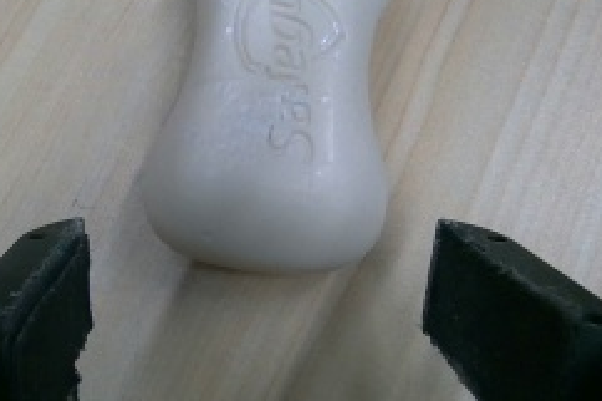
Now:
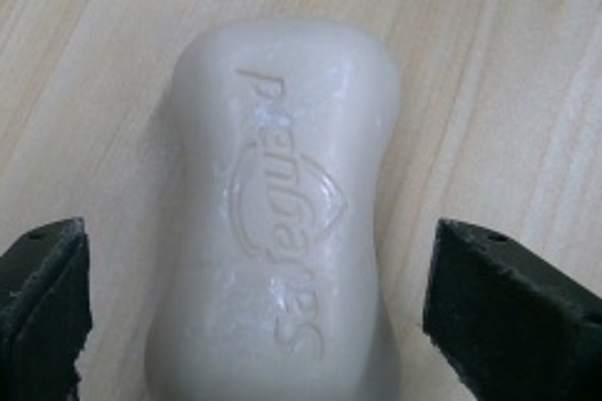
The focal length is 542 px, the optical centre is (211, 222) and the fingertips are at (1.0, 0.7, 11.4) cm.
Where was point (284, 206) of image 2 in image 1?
[285, 30]
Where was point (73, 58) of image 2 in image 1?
out of view
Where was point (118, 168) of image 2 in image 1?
[132, 32]
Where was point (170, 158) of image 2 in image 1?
[182, 25]
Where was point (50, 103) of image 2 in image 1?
out of view
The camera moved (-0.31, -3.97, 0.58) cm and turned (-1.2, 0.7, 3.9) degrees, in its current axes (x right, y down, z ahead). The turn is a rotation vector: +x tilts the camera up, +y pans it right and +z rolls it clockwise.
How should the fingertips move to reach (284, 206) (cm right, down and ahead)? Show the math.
Same point in image 1: (285, 30)
Lens distortion: small
With the camera's turn undone = (285, 30) rotated by (1.2, -0.7, -3.9) degrees = (265, 13)
Disparity in y = 13 - 206 = -193 px
Pixels from centre = 13 - 222 = -209 px
Depth = (focal length * move down - pixels from centre * move ahead) / disparity = (542 * (-3.97) - (-209) * 0.58) / (-193) = (-2151.74 - (-121.22)) / (-193) = -2030.52 / (-193) = 10.5 cm
Right of the camera = (x - centre x) * depth / focal length = (284 - 211) * 10.5 / 542 = 1.4 cm
Down from the camera = (y - centre y) * depth / focal length = (206 - 222) * 10.5 / 542 = -0.3 cm
Offset = (right, down, depth) - fingertips = (1.4, -0.3, 10.5) - (1.0, 0.7, 11.4) = (0.4, -1.0, -0.9) cm
Between the fingers? maybe
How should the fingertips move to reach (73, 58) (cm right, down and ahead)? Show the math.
Same point in image 1: out of view, so can't triangulate
Depth ~ 15.1 cm
Right of the camera = (x - centre x) * depth / focal length = (73 - 211) * 15.1 / 542 = -3.8 cm
Down from the camera = (y - centre y) * depth / focal length = (58 - 222) * 15.1 / 542 = -4.6 cm
Offset = (right, down, depth) - fingertips = (-3.8, -4.6, 15.1) - (1.0, 0.7, 11.4) = (-4.8, -5.3, 3.7) cm
Between the fingers? no
